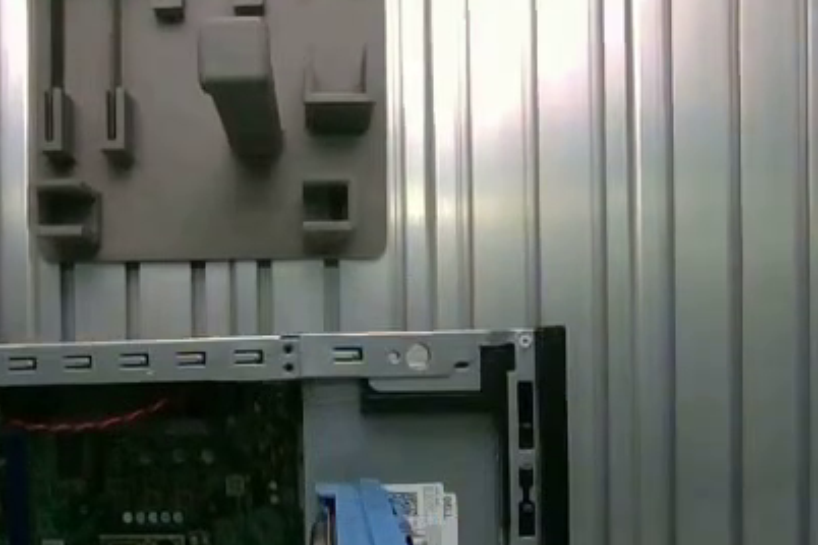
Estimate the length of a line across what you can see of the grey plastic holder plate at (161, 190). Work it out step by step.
Actual size ≈ 20.6 cm
Edge pixels: (33, 78), (385, 72)
Size in pixels = √((385 − 33)² + (78 − 72)²) = 352 px
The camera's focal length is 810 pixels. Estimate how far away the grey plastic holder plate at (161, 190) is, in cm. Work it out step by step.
Distance = focal length × actual size / size in pixels = 810 × 20.6 / 352 = 47.4 cm
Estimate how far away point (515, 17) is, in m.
0.475
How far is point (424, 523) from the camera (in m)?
0.321
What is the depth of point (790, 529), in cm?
47.2
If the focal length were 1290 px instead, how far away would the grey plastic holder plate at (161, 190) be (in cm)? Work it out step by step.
Distance = focal length × actual size / size in pixels = 1290 × 20.6 / 352 = 75.5 cm
